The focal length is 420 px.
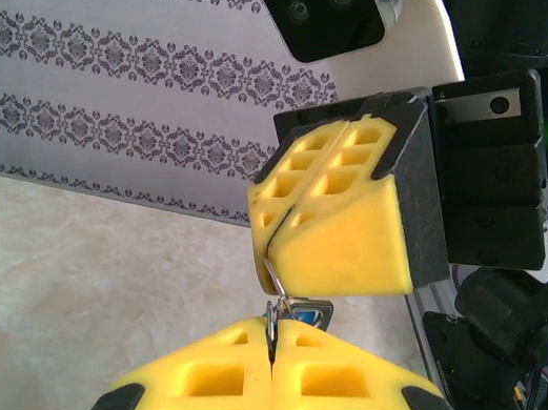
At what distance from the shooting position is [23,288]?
45.7cm

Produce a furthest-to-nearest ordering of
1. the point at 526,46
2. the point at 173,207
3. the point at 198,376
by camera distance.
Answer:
the point at 173,207
the point at 526,46
the point at 198,376

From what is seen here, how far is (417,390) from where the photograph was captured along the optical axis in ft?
0.211

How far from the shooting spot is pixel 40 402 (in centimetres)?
35.1

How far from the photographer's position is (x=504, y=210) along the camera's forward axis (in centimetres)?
14.4

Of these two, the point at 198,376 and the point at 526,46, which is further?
the point at 526,46

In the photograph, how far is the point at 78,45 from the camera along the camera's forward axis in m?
0.631

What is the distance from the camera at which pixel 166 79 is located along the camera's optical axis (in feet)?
2.115

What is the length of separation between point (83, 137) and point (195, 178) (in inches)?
8.01

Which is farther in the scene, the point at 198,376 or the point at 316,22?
the point at 316,22

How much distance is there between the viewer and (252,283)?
53.7 centimetres

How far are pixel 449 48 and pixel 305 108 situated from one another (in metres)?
0.060

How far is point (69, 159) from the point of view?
72.4cm

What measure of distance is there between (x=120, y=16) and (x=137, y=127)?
17.4cm

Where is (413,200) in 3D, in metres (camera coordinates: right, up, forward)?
(0.040, 0.001, 0.118)

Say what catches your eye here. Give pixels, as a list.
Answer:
- key (308, 311)
- keyring (271, 316)

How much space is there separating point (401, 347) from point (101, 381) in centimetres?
32.1

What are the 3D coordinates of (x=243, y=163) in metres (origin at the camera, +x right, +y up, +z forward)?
(-0.052, 0.071, 0.700)
